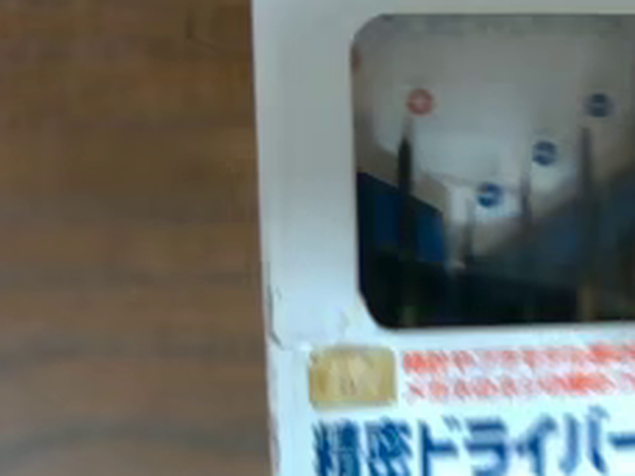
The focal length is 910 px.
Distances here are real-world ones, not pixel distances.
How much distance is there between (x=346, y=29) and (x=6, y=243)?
0.066m

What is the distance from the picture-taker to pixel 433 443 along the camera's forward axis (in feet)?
0.421

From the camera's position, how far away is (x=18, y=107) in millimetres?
152

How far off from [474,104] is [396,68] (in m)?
0.013

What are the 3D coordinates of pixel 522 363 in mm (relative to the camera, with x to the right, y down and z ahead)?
(30, 18, 127)

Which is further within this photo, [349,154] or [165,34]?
[165,34]

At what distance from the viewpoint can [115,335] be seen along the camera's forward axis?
0.153 meters

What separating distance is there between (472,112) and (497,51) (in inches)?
0.40

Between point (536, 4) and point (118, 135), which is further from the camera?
point (118, 135)

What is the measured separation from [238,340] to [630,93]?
7.4cm

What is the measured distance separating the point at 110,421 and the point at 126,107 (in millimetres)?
51

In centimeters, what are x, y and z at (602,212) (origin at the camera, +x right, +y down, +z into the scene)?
(4.3, -0.4, 13.1)

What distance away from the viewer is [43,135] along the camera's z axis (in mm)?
152

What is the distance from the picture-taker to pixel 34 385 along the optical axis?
0.154 meters

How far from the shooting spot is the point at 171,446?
154 millimetres

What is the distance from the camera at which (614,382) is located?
126mm

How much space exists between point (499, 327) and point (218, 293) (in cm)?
4.8

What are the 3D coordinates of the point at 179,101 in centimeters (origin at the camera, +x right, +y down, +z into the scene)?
(-2.1, -2.2, 15.1)

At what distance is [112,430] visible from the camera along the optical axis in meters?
0.154

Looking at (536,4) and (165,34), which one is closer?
(536,4)

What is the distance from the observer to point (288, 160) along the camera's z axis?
0.127 metres
